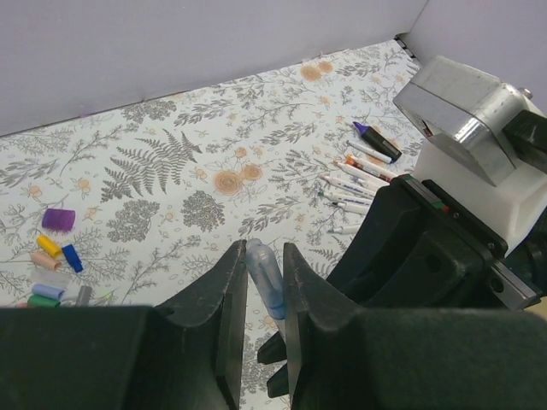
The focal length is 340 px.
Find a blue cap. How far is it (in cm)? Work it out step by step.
Location: (69, 252)
Edges: (66, 246), (79, 271)
Size in the image = √((79 − 66)² + (271 − 246)²) = 28 px
Real size ≈ 3.3 cm
Distance = focal length × real size ÷ size in the image = 340 × 3.3 ÷ 28 = 40.1 cm
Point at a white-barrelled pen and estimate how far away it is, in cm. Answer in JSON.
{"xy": [354, 208], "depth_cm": 50.8}
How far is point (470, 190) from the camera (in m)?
0.143
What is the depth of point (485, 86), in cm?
10.8
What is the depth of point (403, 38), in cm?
76.7
